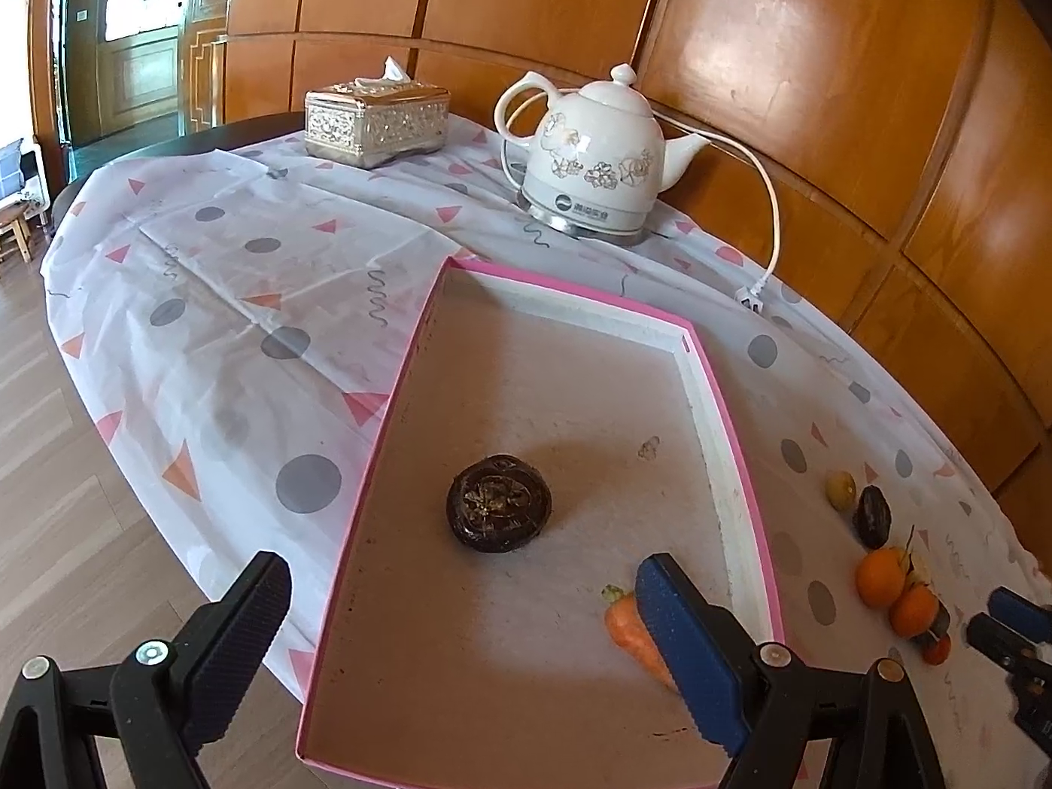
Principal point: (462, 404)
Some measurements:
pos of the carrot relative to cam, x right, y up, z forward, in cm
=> [6.4, -7.8, 16.6]
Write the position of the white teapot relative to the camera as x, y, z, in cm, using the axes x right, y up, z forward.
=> [13.8, 26.2, 39.0]
